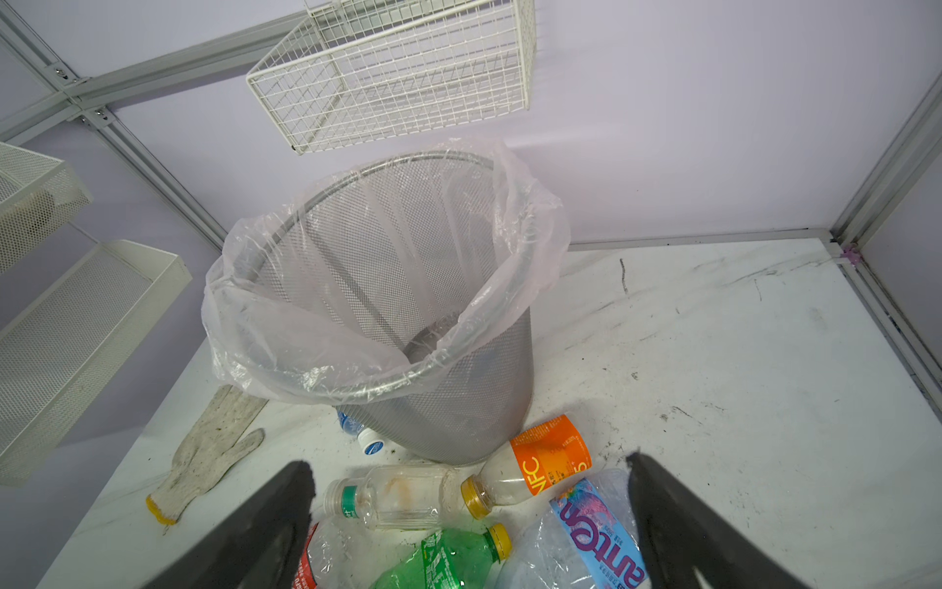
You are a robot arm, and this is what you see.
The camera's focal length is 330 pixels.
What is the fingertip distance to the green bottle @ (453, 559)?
Approximately 31.3 centimeters.
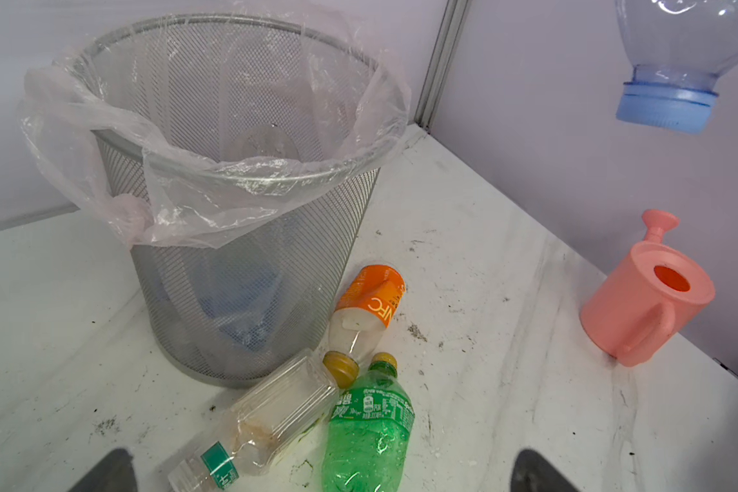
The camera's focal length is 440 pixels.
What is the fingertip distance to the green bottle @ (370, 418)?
Approximately 34.5 centimeters.
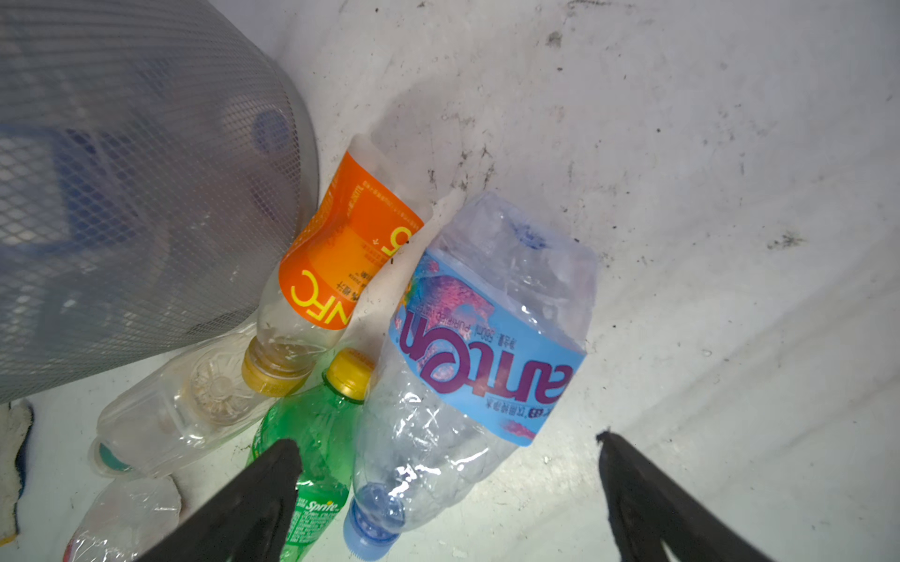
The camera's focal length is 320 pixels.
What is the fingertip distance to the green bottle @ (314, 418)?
Approximately 12.0 centimeters.
